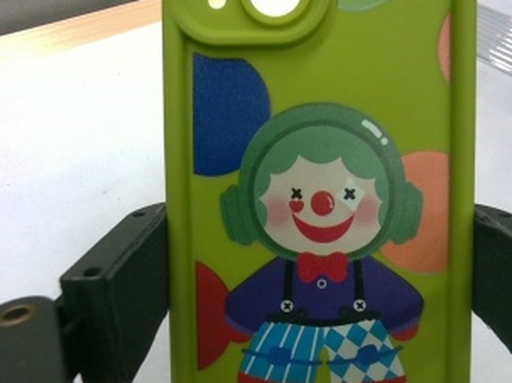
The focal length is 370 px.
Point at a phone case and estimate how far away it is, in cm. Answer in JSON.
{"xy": [321, 81], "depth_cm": 7.9}
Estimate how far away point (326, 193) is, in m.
0.08
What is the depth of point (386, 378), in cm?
8.5
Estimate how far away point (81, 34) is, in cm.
34.2
